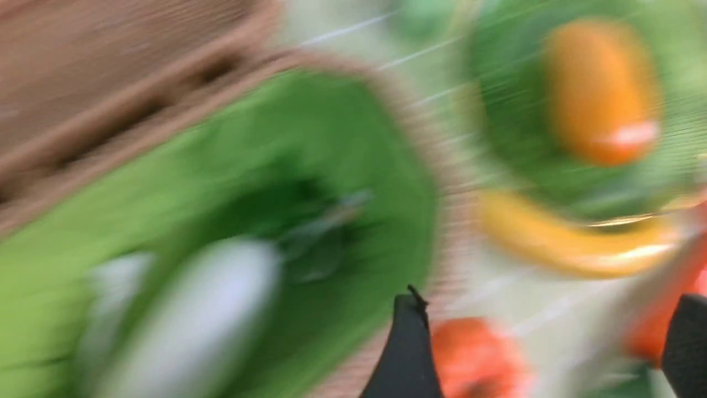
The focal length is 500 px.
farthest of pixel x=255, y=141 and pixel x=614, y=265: pixel x=614, y=265
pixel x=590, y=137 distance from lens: 14.5 inches
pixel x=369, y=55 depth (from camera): 16.5 inches
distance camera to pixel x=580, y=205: 16.0 inches
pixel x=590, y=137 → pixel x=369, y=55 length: 7.3 inches
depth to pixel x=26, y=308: 9.8 inches
